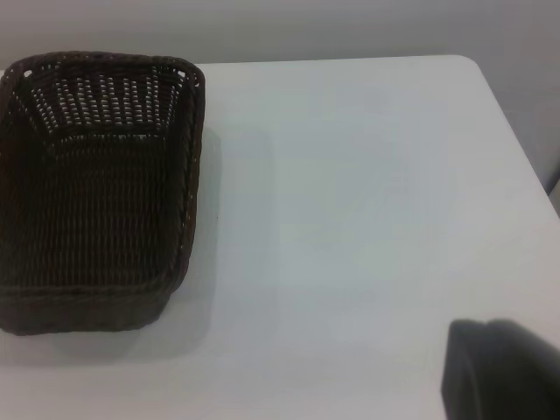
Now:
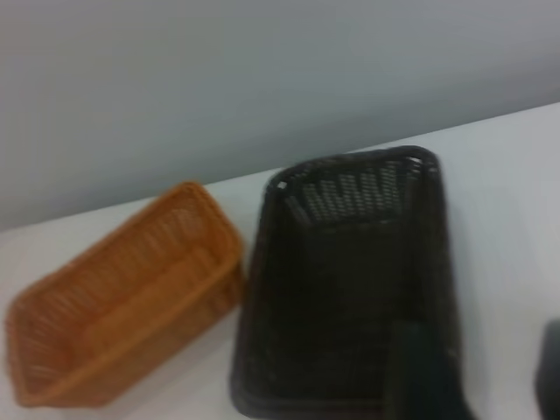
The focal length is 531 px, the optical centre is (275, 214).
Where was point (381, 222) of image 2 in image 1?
[137, 136]
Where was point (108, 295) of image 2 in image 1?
out of view
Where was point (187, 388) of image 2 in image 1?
out of view
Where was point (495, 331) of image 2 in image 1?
[230, 244]
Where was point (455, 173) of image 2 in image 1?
[218, 102]
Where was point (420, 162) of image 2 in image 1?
[185, 76]
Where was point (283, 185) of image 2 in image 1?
[29, 73]
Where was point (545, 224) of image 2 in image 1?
[288, 157]
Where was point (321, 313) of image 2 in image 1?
[56, 219]
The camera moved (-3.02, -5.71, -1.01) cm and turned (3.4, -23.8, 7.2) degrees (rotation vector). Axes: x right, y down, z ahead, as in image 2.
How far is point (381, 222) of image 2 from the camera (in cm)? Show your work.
In image 1: (137, 136)
Lens distortion: small
Without the rotation = (137, 136) rotated by (-3.4, 23.8, -7.2) degrees = (354, 173)
Parallax in y = 173 - 222 = -49 px
Pixels from centre = 173 - 214 = -41 px
Depth = (focal length · move down - pixels from centre · move ahead) / parallax = (531 · (-5.71) - (-41) · (-1.01)) / (-49) = (-3032.01 - 41.41) / (-49) = -3073.42 / (-49) = 62.7 cm
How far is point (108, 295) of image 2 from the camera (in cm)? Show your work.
In image 1: out of view, so can't triangulate
Depth ≈ 67.4 cm
